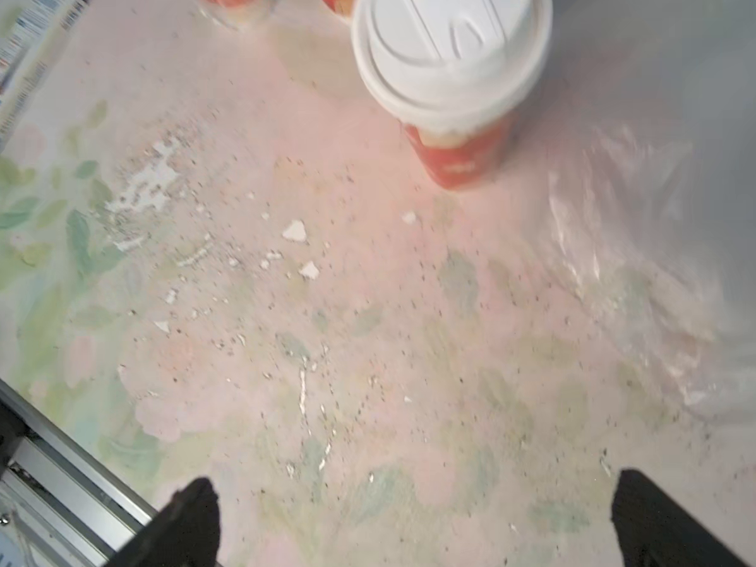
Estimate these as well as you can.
Along the approach direction, how far is the white-lidded cup near x=451, y=12 past the fingertips? Tell me briefly. Roughly 14.6 cm.
Do the fingers need to come up or go down in the wrist cam's view to aim at the white-lidded cup near x=451, y=12? Tell me briefly. Nudge it up.
The white-lidded cup near x=451, y=12 sits on which side of the fingers, left or right? Tell me briefly. For the white-lidded cup near x=451, y=12, it's right.
